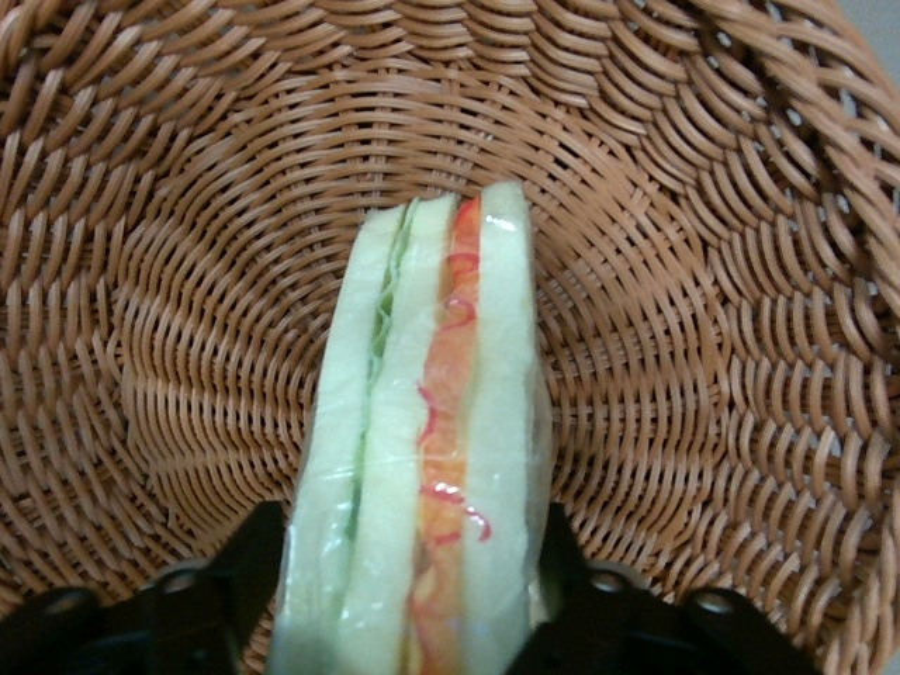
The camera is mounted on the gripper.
### Someone directly in front of the camera, looking back at it, wants to face the basket seen at [169, 281]. Should they turn right or left?
Right

### A hand reaching in from which edge of the photo is less likely to knock the basket seen at [169, 281], right or left?
Right

